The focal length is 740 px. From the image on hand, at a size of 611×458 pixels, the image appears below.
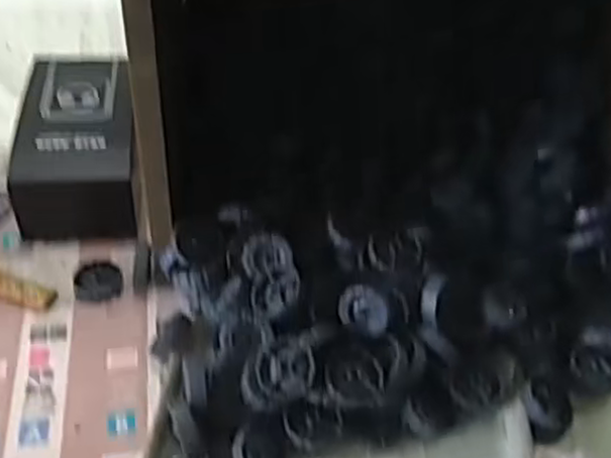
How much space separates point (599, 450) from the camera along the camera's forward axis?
20.38 inches

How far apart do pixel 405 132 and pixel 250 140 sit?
0.142 m

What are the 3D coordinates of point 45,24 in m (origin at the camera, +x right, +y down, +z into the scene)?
(-0.311, -0.245, 0.884)

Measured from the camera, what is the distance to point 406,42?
698mm

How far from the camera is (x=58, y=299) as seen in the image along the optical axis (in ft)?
1.939

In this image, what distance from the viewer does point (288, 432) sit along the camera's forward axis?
494 millimetres

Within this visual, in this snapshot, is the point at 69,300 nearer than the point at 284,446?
No

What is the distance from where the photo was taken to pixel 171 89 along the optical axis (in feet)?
2.152

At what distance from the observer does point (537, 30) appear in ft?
2.225

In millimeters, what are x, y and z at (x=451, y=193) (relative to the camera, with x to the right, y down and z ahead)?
(129, -32, 649)

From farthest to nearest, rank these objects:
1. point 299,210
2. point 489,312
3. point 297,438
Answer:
point 299,210 → point 489,312 → point 297,438

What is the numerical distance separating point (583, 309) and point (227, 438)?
0.297m

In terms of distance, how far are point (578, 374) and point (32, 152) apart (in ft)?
1.533

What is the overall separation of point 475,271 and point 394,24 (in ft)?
0.882

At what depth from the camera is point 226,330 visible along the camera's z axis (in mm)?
526

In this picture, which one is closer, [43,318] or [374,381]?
[374,381]

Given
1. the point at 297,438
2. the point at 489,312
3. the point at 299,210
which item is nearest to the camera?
the point at 297,438

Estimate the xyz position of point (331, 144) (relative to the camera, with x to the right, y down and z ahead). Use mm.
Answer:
(24, -76, 664)

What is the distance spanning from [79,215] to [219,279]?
0.168m

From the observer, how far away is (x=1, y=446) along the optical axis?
19.93 inches

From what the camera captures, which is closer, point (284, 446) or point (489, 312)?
point (284, 446)

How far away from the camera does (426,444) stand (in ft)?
1.685

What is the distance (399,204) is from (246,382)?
0.222m
